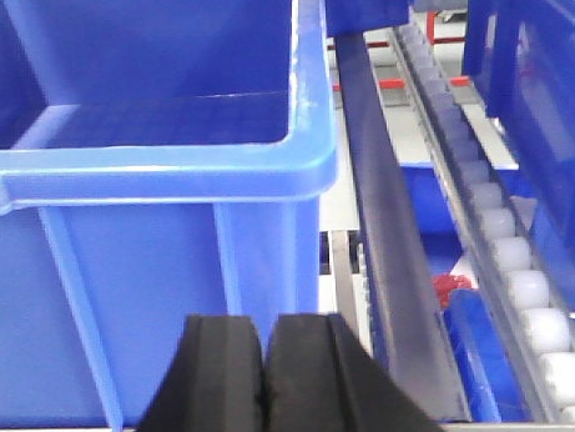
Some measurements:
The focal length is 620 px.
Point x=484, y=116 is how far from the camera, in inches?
24 inches.
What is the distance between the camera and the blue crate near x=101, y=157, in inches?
9 inches.
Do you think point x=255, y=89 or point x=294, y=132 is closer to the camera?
Point x=294, y=132.
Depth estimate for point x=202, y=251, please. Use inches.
9 inches.
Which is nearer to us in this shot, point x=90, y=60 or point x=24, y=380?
Point x=24, y=380.
